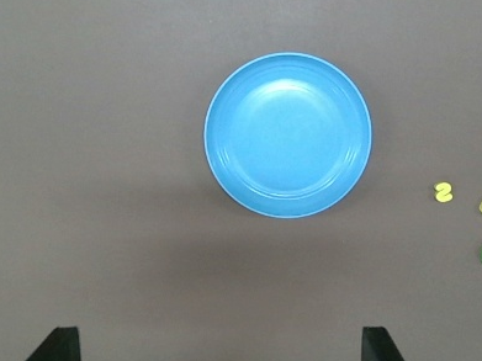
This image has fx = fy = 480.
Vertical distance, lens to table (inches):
23.1
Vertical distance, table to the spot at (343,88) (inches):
0.7
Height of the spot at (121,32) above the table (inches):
0.0
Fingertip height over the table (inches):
17.1
